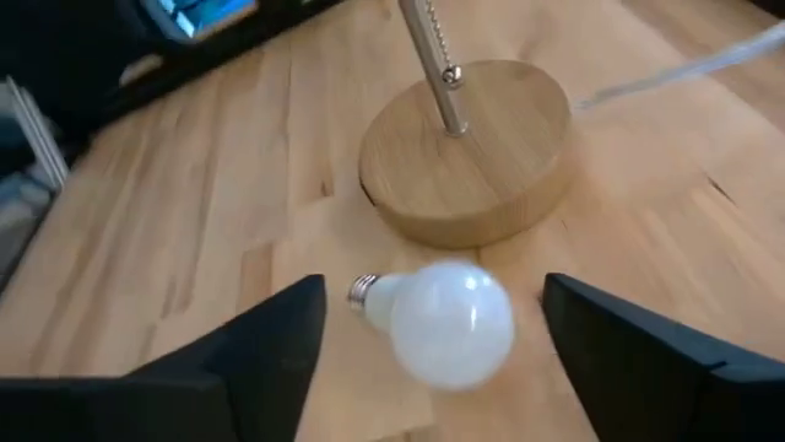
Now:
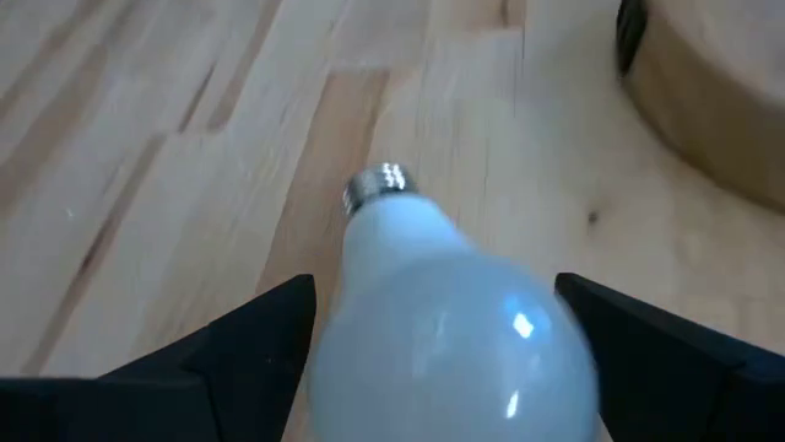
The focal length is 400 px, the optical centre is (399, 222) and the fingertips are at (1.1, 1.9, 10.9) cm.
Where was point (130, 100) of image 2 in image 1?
[126, 310]
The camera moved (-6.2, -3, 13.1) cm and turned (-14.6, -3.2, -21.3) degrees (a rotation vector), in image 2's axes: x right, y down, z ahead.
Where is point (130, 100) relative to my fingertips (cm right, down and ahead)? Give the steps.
Same point in image 1: (126, 310)
Lens distortion: small
Corrected for the turn = (126, 310) rotated by (14.6, 3.2, 21.3) degrees = (161, 110)
Shift in x = 161 − 130 = 31 px
Pixels from centre = 161 − 399 = -238 px
Depth = (focal length × move right − pixels from centre × move ahead) ÷ shift = (400 × (-6.2) − (-238) × 13.1) ÷ 31 = (-2480 − (-3117.8)) ÷ 31 = 637.8 ÷ 31 = 20.6 cm
Right of the camera ≈ -14.0 cm
Down from the camera ≈ -6.4 cm
Offset = (right, down, depth) − fingertips = (-14.0, -6.4, 20.6) − (1.1, 1.9, 10.9) = (-15.1, -8.3, 9.7) cm
Between the fingers? no
